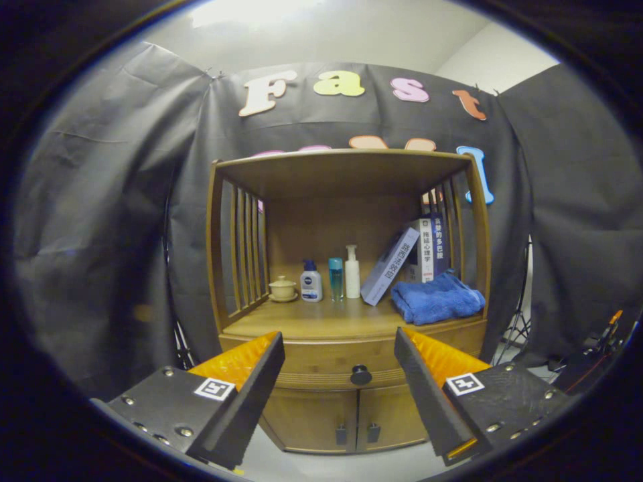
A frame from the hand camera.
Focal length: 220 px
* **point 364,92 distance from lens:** 0.709 m.
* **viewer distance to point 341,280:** 0.615 m.
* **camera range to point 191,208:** 0.658 m.
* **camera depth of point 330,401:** 0.331 m.
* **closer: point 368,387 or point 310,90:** Point 368,387.
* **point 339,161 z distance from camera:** 0.410 m.
